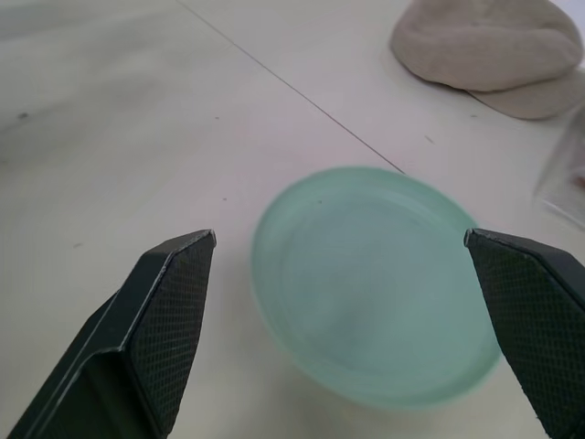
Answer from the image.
### Looking at this photo, is the point at <565, 125> farther from the camera than the point at <199, 277>? Write 1 for yes and 0 for no.
1

### Looking at this photo, is the point at <345, 250> farther from the camera than the point at <567, 79>? Write 1 for yes and 0 for no.
0

### Looking at this photo, is the point at <521, 107> farther from the camera than the point at <278, 282>? Write 1 for yes and 0 for no.
1

### Between the point at <566, 100> and the point at <199, 277>, what's the distance (cm)?
46.3

### Estimate how far from the lens the point at <566, 100> is. Use cm.
38.7

